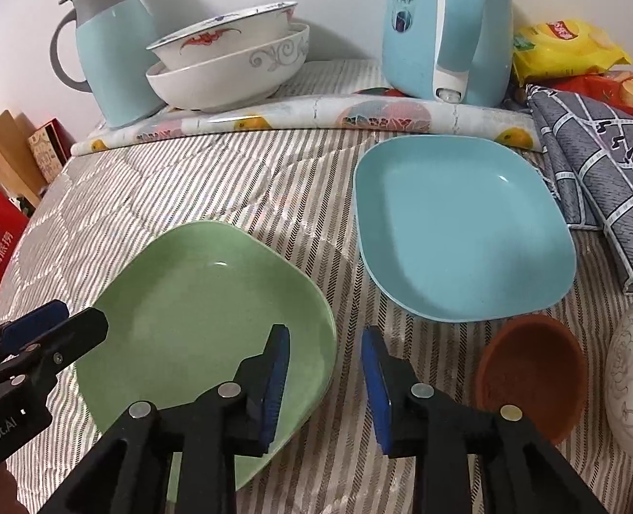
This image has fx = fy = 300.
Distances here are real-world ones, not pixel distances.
Q1. Could you work out the distance between point <333, 414> and point <294, 501>? Roughly is fine.
A1. 0.06 m

Q2. Tell me how far into the scene point <231, 199> sits, measured from the camera. Roughly is fine.
A2. 0.23 m

Q3. What distance is there between point <542, 184> and point <257, 480>? Roughly is fine.
A3. 0.26 m

Q4. depth from camera for point <433, 253>
Roughly is fine.
A4. 0.18 m

Q5. Can you tell how far point <257, 480> is from the camera? Roughly is fine.
A5. 0.12 m

